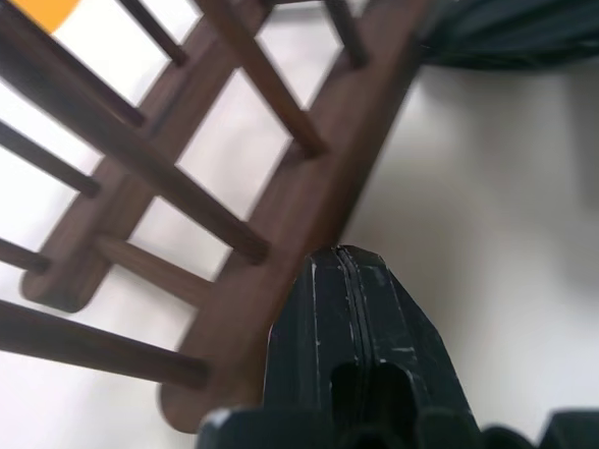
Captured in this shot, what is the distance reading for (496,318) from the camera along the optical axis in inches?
3.59

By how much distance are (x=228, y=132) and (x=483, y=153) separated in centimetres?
11.0

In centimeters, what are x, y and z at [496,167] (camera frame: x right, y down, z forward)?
(5.4, -1.6, 10.8)

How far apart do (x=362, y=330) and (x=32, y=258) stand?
0.149 m

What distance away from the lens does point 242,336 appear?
0.103 m

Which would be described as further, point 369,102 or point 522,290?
point 369,102

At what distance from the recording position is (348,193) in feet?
0.391

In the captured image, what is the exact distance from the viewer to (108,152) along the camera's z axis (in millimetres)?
79

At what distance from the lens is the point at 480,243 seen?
101 millimetres

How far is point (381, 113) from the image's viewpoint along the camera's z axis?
0.128m

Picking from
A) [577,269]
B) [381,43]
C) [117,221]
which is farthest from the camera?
[117,221]

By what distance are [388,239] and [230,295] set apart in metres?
0.047

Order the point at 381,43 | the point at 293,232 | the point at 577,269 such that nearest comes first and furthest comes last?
the point at 577,269, the point at 293,232, the point at 381,43

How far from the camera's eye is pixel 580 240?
0.091 metres

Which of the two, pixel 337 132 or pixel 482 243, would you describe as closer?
pixel 482 243

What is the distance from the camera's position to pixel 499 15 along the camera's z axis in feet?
0.376

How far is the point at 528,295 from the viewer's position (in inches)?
3.59

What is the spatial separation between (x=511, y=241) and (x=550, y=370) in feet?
0.100

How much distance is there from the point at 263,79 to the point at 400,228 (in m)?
0.055

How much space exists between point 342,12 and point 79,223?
132mm

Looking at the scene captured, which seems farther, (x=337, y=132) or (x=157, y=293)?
(x=157, y=293)

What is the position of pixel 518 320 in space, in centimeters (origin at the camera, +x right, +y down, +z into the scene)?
(5.0, 2.2, 9.0)

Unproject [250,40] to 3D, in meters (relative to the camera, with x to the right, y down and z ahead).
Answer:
(-0.012, -0.045, 0.097)
